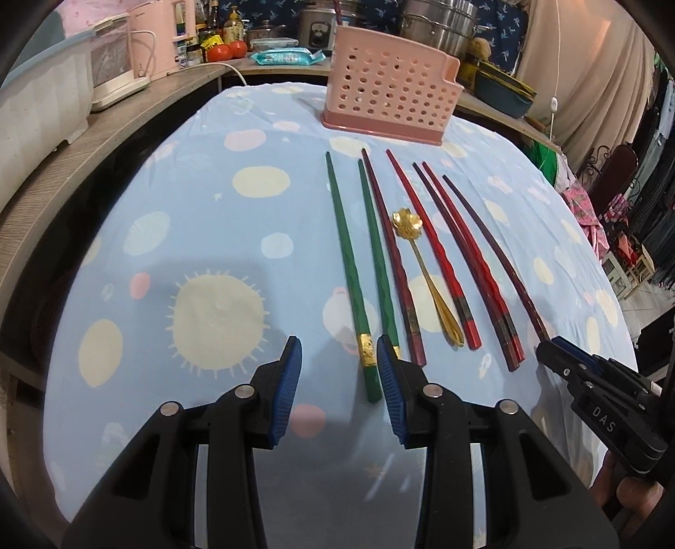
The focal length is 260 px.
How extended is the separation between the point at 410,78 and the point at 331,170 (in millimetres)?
176

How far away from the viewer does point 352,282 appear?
172 mm

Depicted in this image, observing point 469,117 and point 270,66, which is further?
point 469,117

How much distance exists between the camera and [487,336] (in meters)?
0.163

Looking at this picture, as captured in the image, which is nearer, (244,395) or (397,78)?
(244,395)

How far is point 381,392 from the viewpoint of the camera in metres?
0.133

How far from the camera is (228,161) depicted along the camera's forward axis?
231 mm

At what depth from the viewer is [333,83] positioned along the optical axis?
263mm

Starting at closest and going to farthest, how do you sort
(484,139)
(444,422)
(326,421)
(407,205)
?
(444,422) → (326,421) → (407,205) → (484,139)

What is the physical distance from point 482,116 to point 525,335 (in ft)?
2.486

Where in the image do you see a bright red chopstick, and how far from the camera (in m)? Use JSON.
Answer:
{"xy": [440, 253], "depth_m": 0.197}

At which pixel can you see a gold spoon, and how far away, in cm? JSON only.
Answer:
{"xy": [425, 275], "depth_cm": 18.6}

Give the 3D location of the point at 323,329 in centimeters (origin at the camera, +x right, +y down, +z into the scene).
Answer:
(-0.8, 3.3, 15.1)

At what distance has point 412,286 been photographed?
0.586ft

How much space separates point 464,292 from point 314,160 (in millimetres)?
189

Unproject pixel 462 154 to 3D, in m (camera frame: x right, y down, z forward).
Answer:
(0.188, -0.181, 0.332)

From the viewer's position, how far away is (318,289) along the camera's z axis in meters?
0.166

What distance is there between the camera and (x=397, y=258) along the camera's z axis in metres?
0.188

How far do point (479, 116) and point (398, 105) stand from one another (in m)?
0.556

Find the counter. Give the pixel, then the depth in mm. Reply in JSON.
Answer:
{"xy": [218, 218], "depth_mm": 187}

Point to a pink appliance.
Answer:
(157,37)
